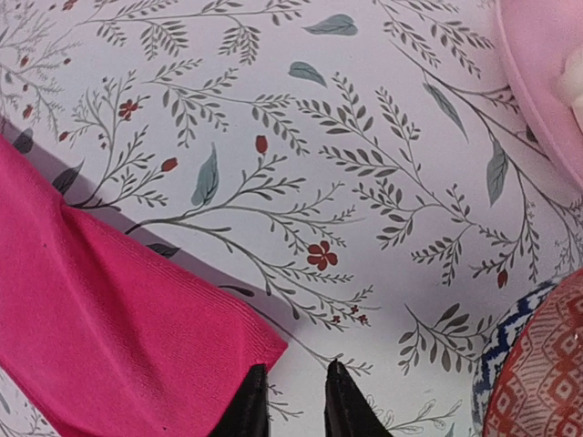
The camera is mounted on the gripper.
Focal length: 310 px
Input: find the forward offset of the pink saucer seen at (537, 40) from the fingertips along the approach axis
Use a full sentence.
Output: To be level with the pink saucer seen at (537, 40), the gripper must still advance 131 millimetres.
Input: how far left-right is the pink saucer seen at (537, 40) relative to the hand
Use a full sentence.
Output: Measured left/right from the fingertips, the pink saucer seen at (537, 40) sits 180 millimetres right.
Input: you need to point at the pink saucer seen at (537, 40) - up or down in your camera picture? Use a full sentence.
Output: In the wrist camera frame, the gripper points at the pink saucer seen at (537, 40) by going up.
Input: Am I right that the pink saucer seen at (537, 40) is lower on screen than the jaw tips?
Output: No.
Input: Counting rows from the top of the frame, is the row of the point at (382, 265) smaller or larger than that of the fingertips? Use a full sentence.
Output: The row number is smaller for the point at (382, 265).
